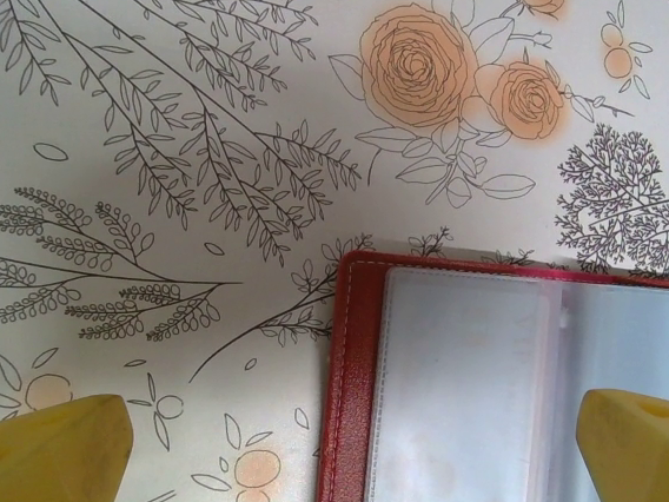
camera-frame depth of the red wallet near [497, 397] Around 0.142 m.
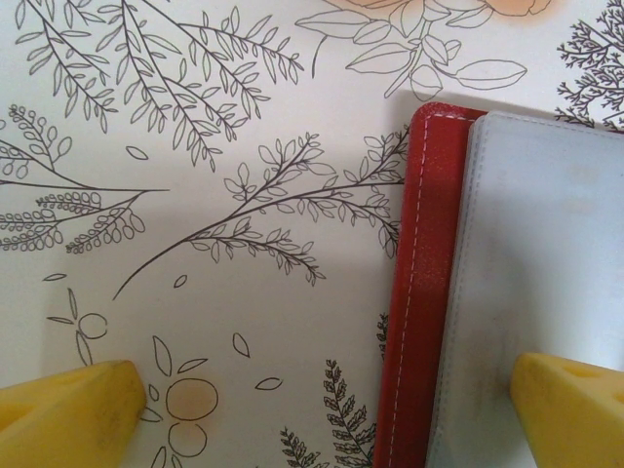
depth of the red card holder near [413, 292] Around 0.095 m.
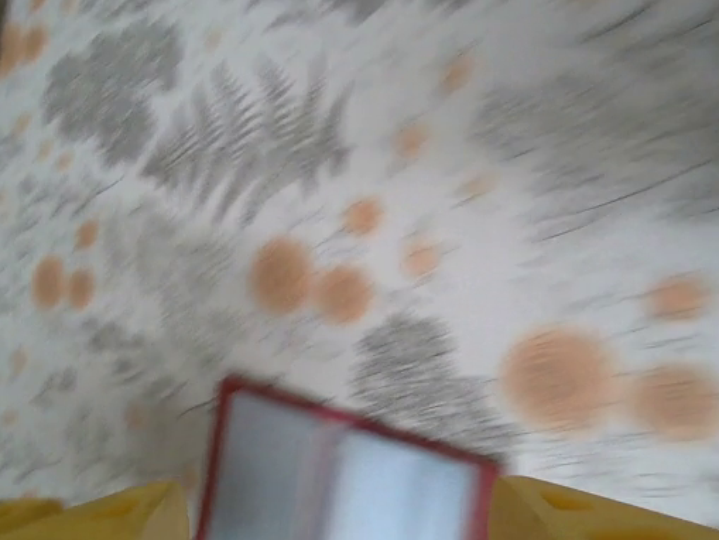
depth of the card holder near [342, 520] Around 0.256 m.
